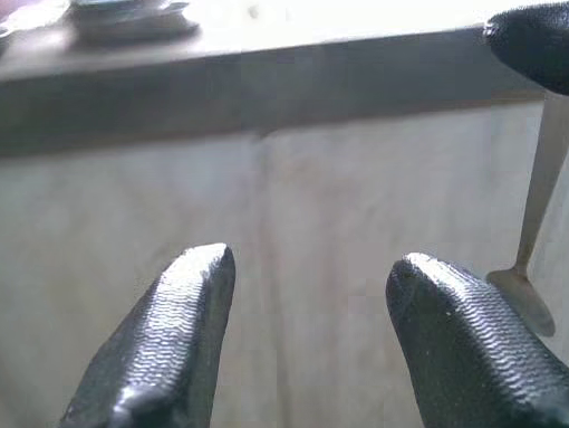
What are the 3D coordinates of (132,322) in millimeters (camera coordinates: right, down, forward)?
(-23, 17, 68)

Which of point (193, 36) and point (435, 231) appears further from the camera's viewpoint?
point (435, 231)

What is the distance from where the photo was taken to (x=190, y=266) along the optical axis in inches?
3.27

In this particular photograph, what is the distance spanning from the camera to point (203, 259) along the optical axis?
87mm

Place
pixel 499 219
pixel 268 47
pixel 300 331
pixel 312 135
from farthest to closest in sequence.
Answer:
pixel 300 331 → pixel 499 219 → pixel 312 135 → pixel 268 47

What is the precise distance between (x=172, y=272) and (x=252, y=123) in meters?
0.391

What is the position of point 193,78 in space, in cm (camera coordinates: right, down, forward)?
(-8.4, -12.4, 41.8)

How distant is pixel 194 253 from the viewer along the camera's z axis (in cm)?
9.0

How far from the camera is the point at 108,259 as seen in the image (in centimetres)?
54.9

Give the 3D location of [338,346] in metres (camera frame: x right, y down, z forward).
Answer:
(0.082, 0.203, 0.687)

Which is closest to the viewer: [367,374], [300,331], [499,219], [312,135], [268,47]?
[268,47]

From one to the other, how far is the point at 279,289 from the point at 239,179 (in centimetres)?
17.9

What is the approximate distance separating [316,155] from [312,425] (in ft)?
1.837

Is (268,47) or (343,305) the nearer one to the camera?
(268,47)

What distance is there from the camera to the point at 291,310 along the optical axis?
0.628m

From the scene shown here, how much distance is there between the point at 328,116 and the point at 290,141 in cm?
4.7

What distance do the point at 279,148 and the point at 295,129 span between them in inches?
1.06

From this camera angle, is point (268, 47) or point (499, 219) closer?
point (268, 47)

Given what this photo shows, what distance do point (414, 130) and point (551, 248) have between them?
0.284 m

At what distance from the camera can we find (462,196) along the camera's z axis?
21.17 inches

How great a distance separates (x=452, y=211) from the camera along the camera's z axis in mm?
550

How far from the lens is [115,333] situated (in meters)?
0.068

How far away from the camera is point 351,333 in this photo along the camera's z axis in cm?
67.1
